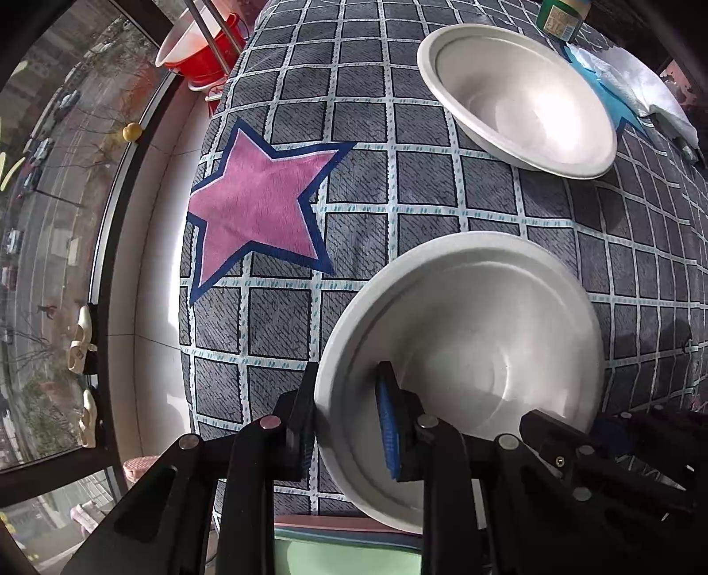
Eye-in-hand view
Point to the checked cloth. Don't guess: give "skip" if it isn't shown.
(x=398, y=177)

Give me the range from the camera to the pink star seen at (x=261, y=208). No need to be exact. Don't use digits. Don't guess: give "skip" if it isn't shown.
fifteen centimetres

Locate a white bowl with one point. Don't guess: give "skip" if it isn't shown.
(x=478, y=345)

